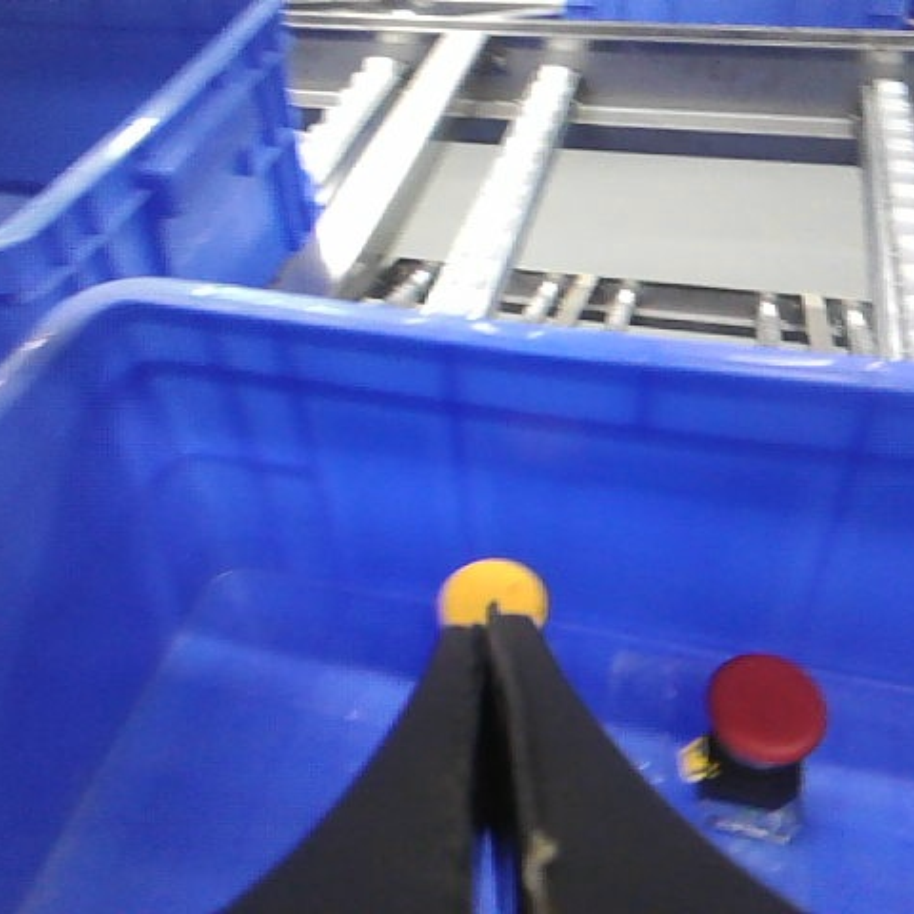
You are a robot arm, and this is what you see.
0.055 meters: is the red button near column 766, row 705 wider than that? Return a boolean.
false

